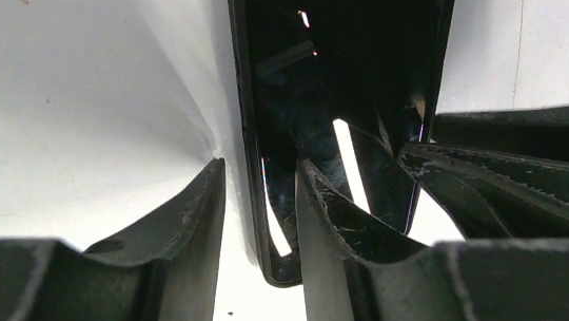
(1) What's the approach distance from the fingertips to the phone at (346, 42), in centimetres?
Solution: 1.8cm or so.
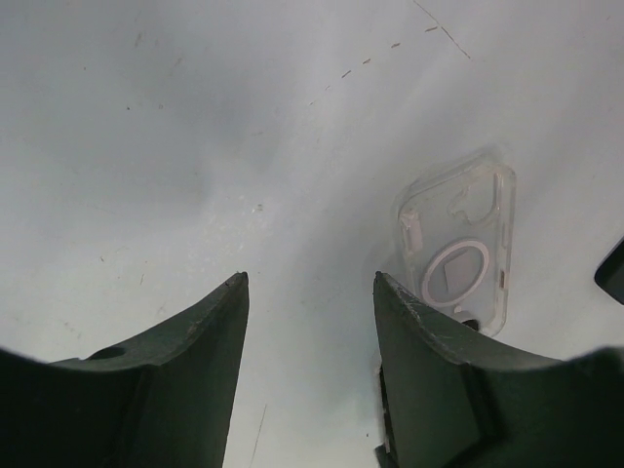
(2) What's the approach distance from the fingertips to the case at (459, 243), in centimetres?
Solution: 6.4cm or so.
